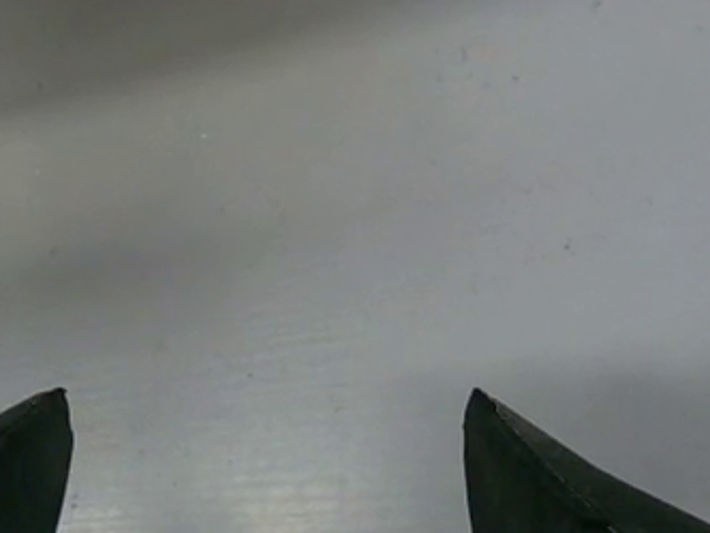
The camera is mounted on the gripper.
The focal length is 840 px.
What is the depth value of the point at (394, 249) in millimetres?

approx. 299 millimetres

How far is the point at (482, 219) from me, looking through this camera in millimetres?

approx. 296 millimetres

What depth does the camera see the point at (368, 202) at in millimetres?

approx. 309 millimetres

I want to know how far the point at (358, 279) is from the camera. [millimetres]

approx. 297 millimetres

If I'm looking through this camera, how far away is the point at (221, 454) in millimetres?

approx. 282 millimetres

depth from camera for the point at (471, 24)
[millimetres]

approx. 329 millimetres

